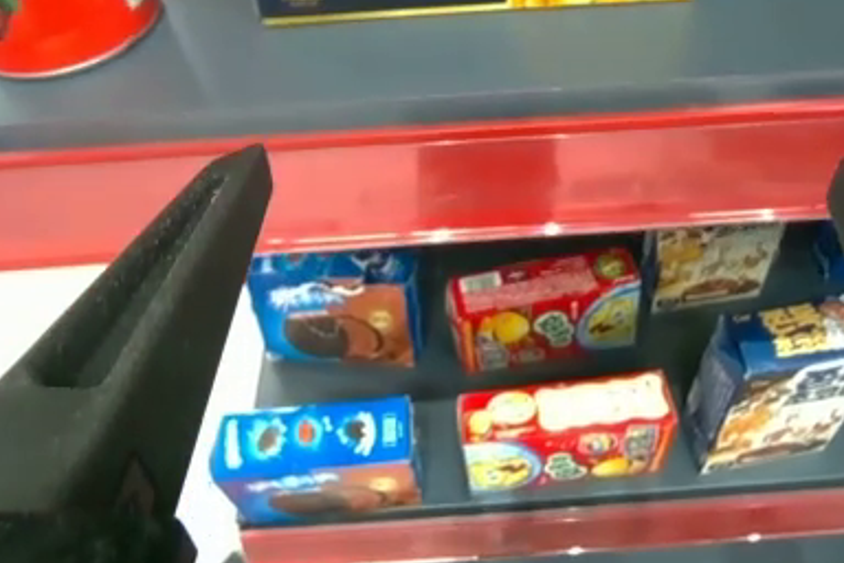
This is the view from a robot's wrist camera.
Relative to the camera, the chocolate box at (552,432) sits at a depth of 46.9 cm.
